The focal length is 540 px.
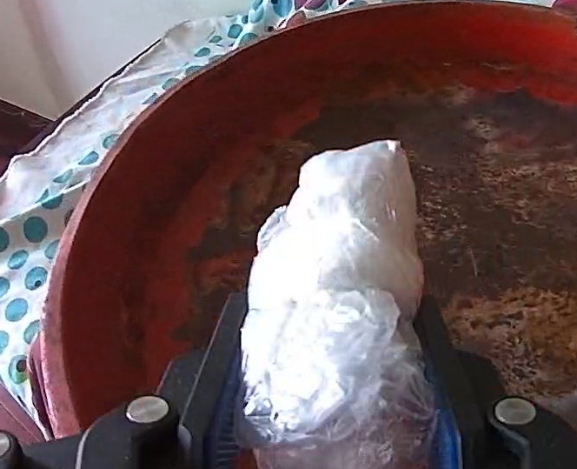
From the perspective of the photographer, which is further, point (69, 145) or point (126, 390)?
point (69, 145)

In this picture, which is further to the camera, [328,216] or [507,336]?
[507,336]

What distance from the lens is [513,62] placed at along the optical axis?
28.7cm

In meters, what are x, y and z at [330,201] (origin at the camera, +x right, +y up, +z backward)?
(0.009, 0.007, -0.110)

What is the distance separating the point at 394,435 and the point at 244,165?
0.195 m

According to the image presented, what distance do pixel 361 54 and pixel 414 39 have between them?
3.4 cm

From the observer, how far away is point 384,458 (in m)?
0.084

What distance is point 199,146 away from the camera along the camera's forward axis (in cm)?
26.3

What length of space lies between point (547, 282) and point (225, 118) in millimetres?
175

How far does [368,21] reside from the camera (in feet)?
0.943

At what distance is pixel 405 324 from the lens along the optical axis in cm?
9.5

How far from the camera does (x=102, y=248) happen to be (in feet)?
0.679

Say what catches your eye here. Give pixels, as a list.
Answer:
- crumpled clear plastic bag (339, 304)

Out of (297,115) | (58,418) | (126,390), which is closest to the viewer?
(58,418)

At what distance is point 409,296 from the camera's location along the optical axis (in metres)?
0.101

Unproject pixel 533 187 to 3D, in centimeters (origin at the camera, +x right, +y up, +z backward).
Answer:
(11.2, 2.0, -22.7)

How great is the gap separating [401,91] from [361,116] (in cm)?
3.1

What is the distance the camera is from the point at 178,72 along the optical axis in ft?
2.020
